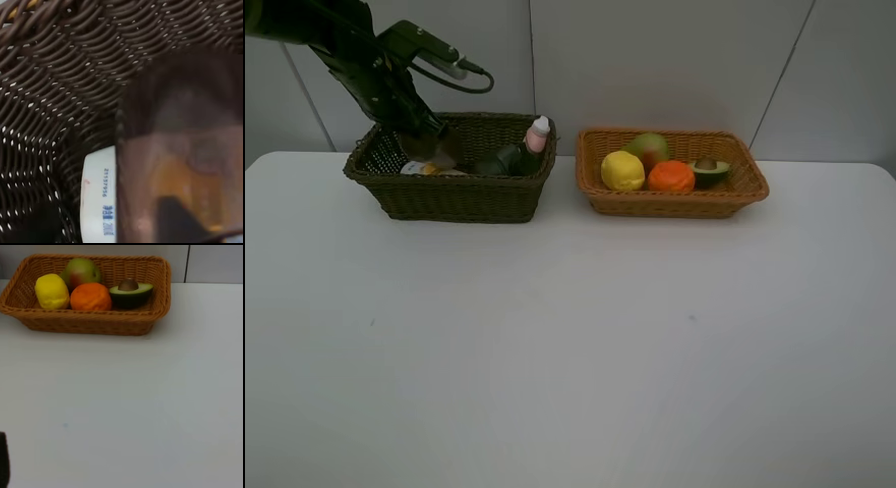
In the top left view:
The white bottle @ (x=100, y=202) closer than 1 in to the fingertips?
No
